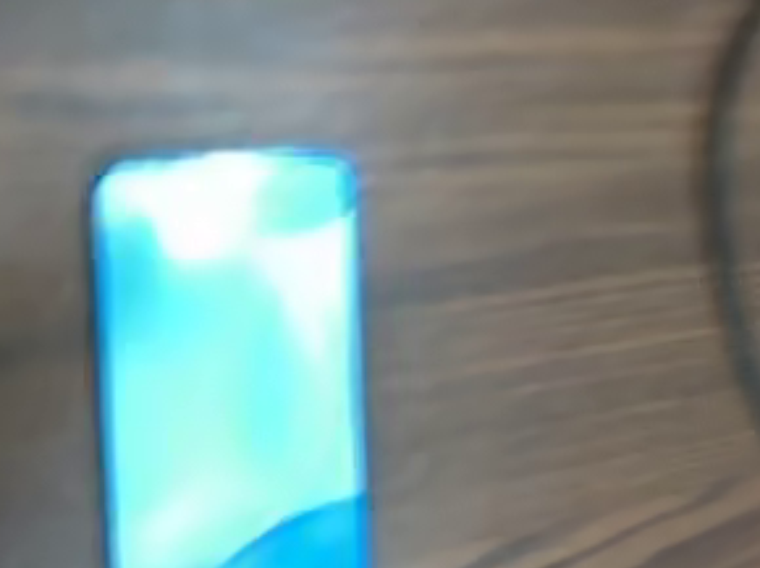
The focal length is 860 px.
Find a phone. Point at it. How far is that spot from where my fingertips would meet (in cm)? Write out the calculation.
Where the fingertips would meet: at (329, 529), depth ≈ 9.5 cm
Phone: at (234, 414), depth ≈ 24.3 cm
Ahead = object depth - fingertip depth = 24.3 - 9.5 = 14.8 cm
Right of the fingertips ≈ -2.9 cm
Down from the fingertips ≈ 1.9 cm
Distance = √(ahead² + right² + down²) = √(14.8² + (-2.9)² + 1.9²) = 15.2 cm
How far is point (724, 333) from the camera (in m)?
0.29
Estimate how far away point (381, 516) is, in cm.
26.3
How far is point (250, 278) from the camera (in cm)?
24.6
